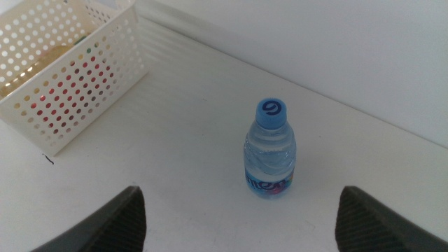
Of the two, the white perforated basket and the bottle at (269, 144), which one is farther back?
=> Farther: the white perforated basket
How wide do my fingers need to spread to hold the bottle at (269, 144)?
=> Roughly 60 millimeters.
